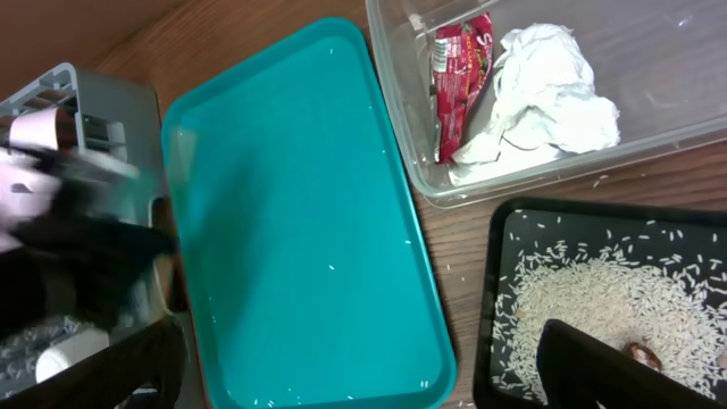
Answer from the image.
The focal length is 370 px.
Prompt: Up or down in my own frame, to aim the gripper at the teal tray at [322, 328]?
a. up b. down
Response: b

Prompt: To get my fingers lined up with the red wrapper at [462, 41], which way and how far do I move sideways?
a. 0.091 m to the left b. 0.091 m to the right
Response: b

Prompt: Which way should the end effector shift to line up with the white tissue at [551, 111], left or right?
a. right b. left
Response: a

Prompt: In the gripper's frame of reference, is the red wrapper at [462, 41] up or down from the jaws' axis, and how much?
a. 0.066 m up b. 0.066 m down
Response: a

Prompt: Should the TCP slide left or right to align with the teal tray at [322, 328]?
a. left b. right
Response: a

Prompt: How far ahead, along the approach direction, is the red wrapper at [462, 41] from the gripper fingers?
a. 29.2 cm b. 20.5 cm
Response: a

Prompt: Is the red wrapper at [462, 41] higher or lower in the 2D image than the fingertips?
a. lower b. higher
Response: b

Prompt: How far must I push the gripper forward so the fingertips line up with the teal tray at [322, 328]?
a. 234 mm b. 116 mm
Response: a

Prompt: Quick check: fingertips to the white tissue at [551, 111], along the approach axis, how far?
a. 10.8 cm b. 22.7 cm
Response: b

